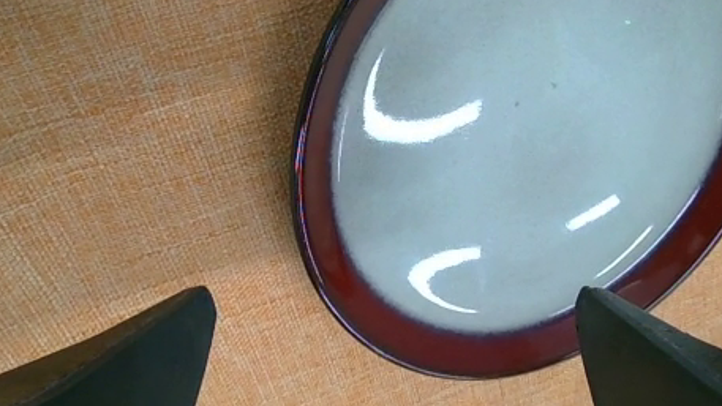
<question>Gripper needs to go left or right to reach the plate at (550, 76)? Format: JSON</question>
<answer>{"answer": "right"}</answer>
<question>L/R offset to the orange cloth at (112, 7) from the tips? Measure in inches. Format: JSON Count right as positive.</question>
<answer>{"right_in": -2.9}</answer>
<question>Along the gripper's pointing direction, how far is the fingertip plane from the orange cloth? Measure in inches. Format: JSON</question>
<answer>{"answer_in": 2.7}</answer>
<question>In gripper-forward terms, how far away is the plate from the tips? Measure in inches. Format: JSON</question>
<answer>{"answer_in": 3.8}</answer>
